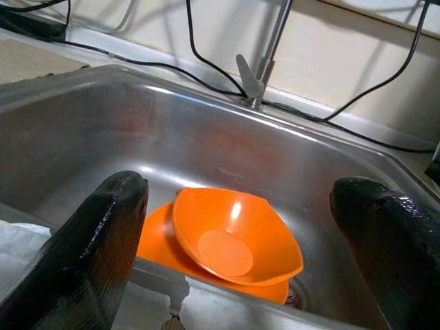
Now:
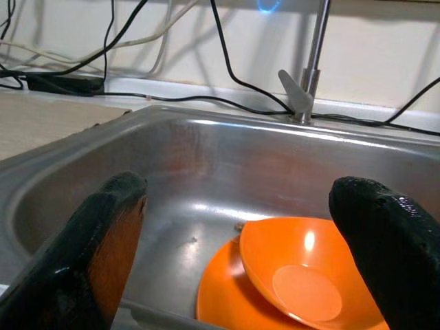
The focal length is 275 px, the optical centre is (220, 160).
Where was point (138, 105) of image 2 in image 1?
[99, 61]
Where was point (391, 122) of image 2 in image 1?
[329, 120]
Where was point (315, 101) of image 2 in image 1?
[268, 89]
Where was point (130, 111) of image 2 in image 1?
[88, 66]
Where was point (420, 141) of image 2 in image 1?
[346, 140]
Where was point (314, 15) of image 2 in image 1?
[279, 8]
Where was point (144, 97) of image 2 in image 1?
[107, 54]
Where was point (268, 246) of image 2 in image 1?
[200, 211]
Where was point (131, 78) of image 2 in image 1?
[95, 31]
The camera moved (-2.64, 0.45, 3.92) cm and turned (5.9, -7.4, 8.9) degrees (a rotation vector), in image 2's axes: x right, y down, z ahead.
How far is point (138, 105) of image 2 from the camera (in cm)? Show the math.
Match in image 1: (99, 61)
Lens distortion: small
Without the rotation = (99, 61) rotated by (-5.9, 7.4, -8.9) degrees = (131, 111)
Disparity in x = 131 - 138 = -7 px, too small to triangulate
Depth by eye: about 50.1 cm
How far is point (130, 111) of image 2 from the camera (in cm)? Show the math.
Match in image 1: (88, 66)
Lens distortion: small
Without the rotation = (88, 66) rotated by (-5.9, 7.4, -8.9) degrees = (122, 118)
Disparity in x = 122 - 130 = -8 px, too small to triangulate
Depth by eye: about 44.2 cm
